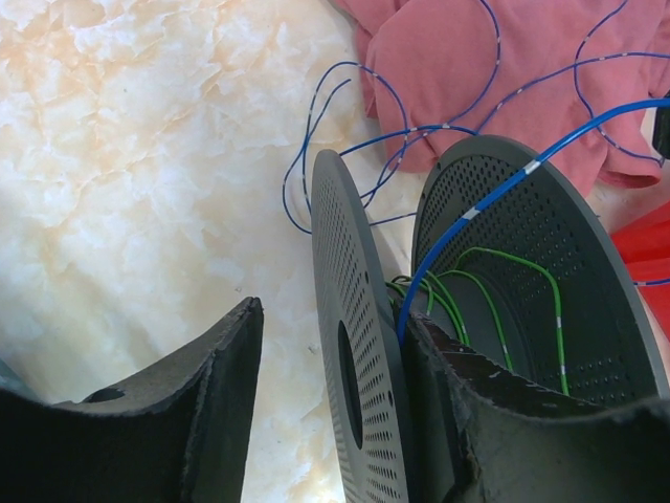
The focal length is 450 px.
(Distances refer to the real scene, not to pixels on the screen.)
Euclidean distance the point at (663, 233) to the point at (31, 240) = 40 cm
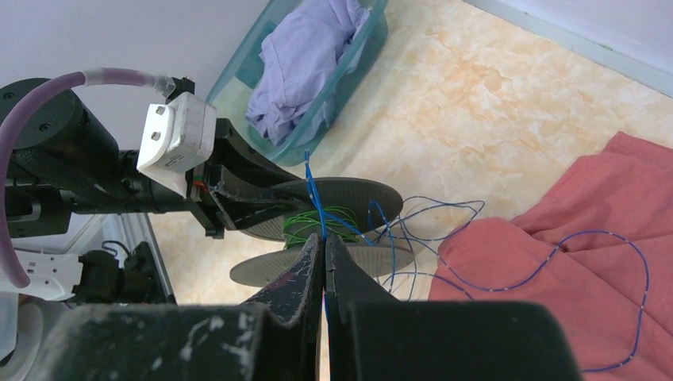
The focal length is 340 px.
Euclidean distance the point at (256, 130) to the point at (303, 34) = 20 cm
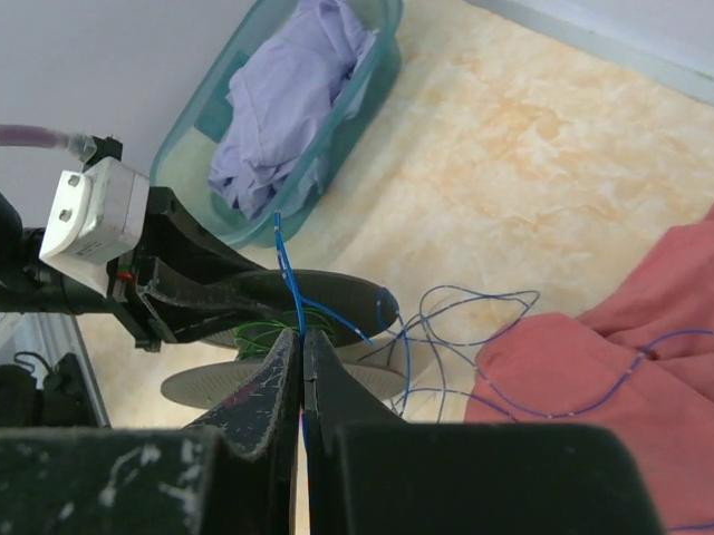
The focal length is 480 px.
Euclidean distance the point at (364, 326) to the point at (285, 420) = 27 cm
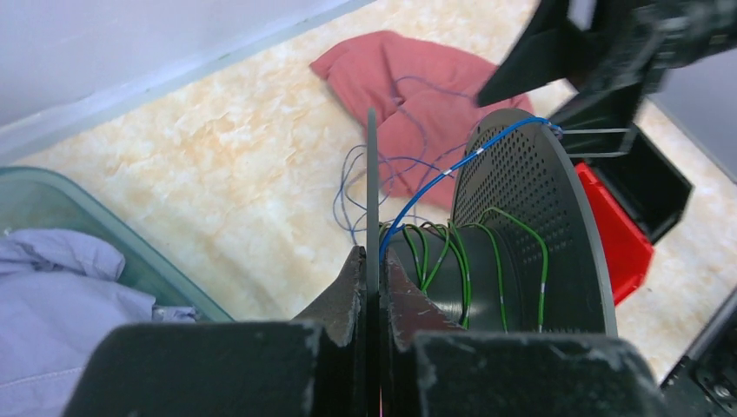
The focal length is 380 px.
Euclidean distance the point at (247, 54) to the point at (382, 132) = 25 cm
